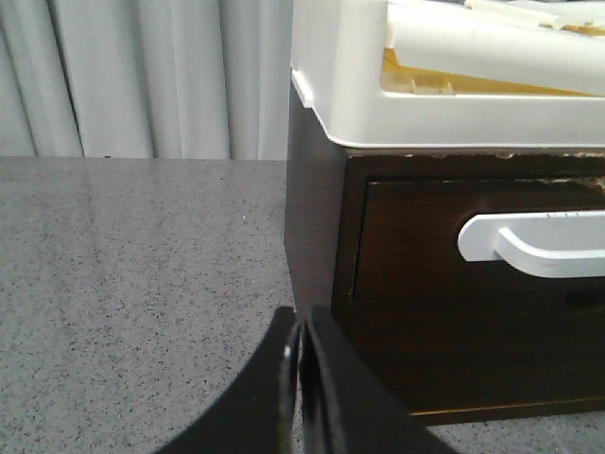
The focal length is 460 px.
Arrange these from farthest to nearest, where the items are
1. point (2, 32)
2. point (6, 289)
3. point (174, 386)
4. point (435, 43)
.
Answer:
1. point (2, 32)
2. point (6, 289)
3. point (174, 386)
4. point (435, 43)

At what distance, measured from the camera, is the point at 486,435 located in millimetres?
334

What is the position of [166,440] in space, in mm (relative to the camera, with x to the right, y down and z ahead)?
(-93, 159, 322)

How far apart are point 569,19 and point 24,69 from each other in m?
0.686

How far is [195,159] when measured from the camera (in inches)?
29.54

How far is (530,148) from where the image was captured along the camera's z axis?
250 millimetres

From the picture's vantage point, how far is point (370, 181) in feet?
0.786

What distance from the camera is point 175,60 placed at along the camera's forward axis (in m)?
0.670

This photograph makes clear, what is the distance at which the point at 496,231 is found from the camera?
25.9 centimetres

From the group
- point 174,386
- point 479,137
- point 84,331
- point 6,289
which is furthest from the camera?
point 6,289

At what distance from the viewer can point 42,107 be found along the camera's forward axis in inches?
27.58

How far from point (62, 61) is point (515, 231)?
0.664 m

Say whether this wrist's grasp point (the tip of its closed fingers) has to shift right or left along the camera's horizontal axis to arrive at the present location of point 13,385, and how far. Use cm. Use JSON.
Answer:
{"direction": "left", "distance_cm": 21.8}

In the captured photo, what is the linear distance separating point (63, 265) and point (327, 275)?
337 millimetres

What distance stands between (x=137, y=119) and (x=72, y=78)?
0.102m

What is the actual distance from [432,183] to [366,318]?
0.093 metres

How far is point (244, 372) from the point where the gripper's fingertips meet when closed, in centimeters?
3.6

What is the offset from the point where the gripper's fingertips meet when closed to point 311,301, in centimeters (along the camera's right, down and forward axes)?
(0.7, 3.6, 23.0)

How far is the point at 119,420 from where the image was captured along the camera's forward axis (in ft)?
1.093

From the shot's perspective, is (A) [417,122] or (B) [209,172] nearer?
(A) [417,122]

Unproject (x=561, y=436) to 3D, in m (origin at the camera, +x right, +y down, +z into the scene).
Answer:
(0.185, 0.163, 0.336)

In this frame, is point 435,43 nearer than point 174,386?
Yes

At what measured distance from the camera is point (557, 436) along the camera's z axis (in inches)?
13.21

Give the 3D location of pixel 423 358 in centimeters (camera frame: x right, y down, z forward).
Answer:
(7.8, 9.8, 30.6)

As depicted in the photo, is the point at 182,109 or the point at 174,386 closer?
the point at 174,386

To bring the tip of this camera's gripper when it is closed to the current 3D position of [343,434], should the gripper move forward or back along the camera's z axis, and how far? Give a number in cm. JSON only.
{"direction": "back", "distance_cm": 5.2}

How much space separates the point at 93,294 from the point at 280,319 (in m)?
0.404
